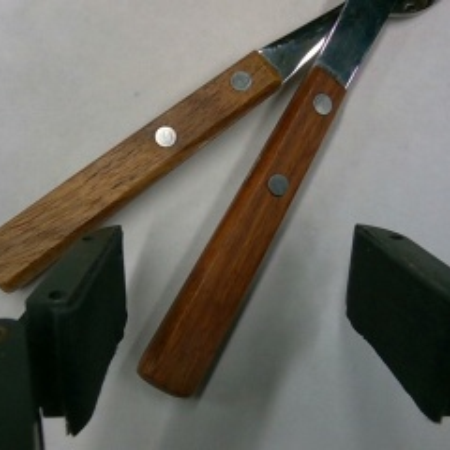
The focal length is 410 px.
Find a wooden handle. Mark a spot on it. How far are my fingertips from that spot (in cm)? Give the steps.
Where the fingertips would meet: at (238, 252), depth ≈ 11.4 cm
Wooden handle: at (27, 244), depth ≈ 11.0 cm
Forward = object depth - fingertip depth = 11.0 - 11.4 = -0.4 cm
Right of the fingertips ≈ -5.7 cm
Down from the fingertips ≈ -0.2 cm
Distance = sqrt(forward^2 + right^2 + down^2) = sqrt((-0.4)^2 + (-5.7)^2 + (-0.2)^2) = 5.7 cm
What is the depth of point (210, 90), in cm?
11.5
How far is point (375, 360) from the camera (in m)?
0.114
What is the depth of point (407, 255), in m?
0.079
